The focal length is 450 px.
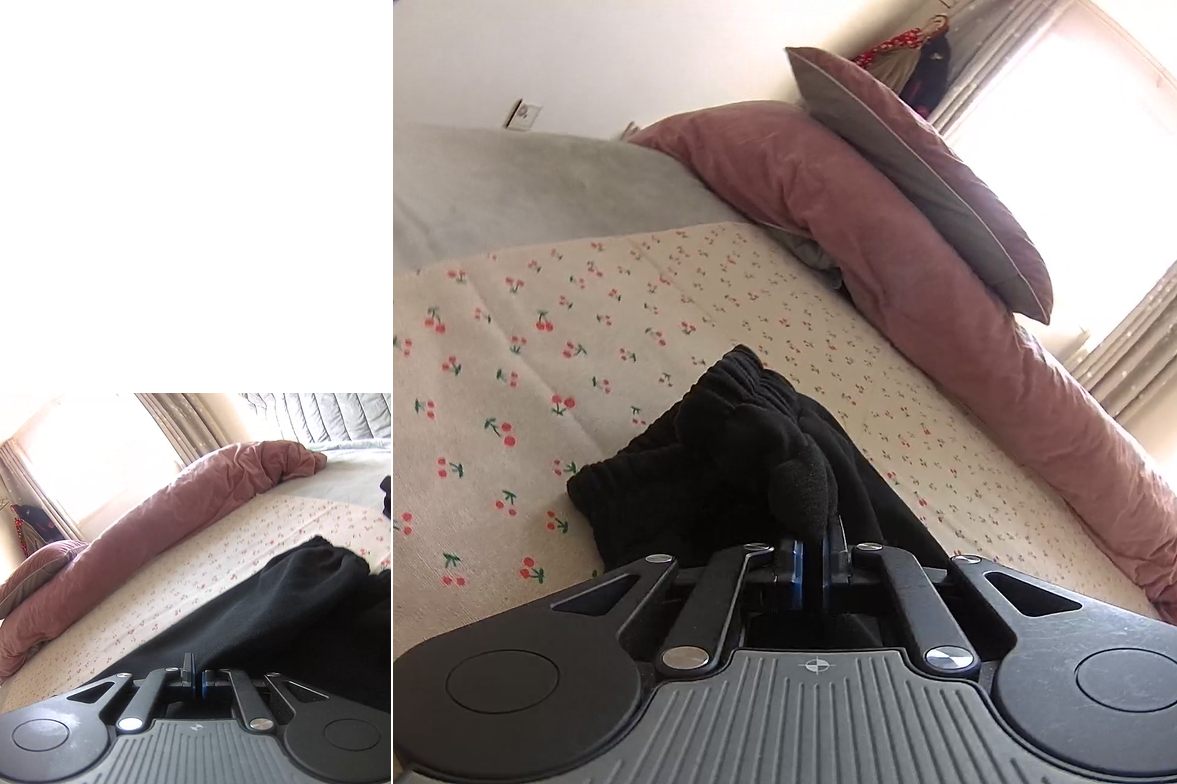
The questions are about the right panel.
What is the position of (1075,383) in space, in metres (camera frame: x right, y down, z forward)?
(0.526, -0.022, 0.697)

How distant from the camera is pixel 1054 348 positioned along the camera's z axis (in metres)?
2.29

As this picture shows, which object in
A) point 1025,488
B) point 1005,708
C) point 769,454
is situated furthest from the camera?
point 1025,488

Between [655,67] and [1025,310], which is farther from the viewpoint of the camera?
[655,67]

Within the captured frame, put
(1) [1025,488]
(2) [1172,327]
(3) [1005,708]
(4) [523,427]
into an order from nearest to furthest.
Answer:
(3) [1005,708], (4) [523,427], (1) [1025,488], (2) [1172,327]

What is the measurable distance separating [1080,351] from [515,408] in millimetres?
2652

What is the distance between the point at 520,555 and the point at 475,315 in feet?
0.47

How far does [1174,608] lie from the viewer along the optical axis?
0.71 metres

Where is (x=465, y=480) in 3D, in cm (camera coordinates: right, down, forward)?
(-14.0, 3.6, 15.7)

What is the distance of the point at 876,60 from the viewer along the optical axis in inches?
73.17

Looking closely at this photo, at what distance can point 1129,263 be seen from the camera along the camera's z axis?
1982mm

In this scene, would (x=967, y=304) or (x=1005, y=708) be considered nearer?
(x=1005, y=708)

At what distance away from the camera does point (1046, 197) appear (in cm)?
206.0

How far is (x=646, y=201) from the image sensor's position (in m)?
0.47

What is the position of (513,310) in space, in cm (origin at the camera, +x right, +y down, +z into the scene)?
(-16.9, -5.3, 24.0)

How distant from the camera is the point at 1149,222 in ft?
6.06

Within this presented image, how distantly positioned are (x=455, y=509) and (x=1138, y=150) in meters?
3.07

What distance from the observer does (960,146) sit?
213.5 centimetres

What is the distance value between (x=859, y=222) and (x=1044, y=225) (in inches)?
83.85

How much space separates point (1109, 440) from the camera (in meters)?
0.69

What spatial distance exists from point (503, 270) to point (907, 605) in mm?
302

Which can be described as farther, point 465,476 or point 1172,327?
point 1172,327

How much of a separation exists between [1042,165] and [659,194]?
2.42m
